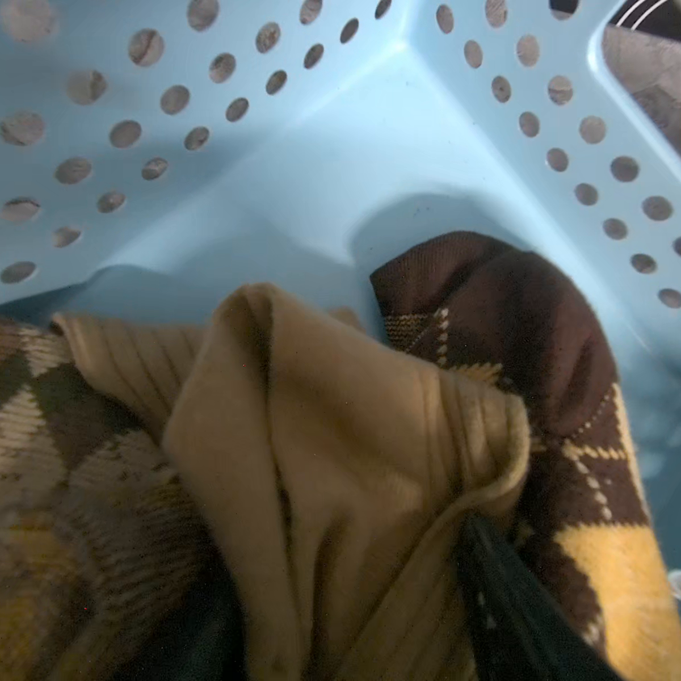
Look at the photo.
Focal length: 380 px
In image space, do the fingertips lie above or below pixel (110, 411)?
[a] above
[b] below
b
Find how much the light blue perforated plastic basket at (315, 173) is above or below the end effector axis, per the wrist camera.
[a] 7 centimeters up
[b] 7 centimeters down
a
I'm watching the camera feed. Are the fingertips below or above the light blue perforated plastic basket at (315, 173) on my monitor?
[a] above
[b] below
b
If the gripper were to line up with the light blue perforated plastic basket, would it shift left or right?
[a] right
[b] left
b
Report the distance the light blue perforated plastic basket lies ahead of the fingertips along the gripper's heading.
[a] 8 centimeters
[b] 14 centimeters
a
